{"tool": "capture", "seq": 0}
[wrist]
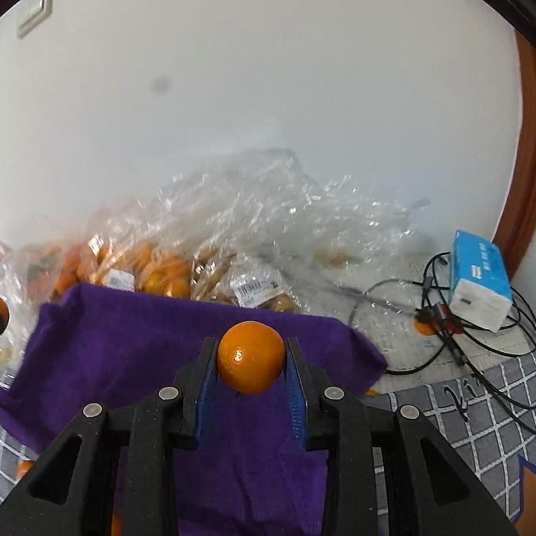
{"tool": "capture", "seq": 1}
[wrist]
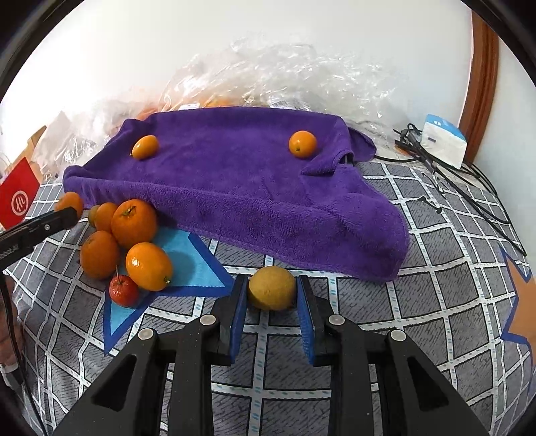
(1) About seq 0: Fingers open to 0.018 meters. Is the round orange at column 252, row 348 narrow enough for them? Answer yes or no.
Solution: no
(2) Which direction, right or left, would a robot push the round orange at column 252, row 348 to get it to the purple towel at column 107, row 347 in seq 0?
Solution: left
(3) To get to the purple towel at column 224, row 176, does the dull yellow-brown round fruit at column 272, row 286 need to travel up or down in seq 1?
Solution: up
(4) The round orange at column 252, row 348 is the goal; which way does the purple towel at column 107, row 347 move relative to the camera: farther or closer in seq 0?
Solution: closer
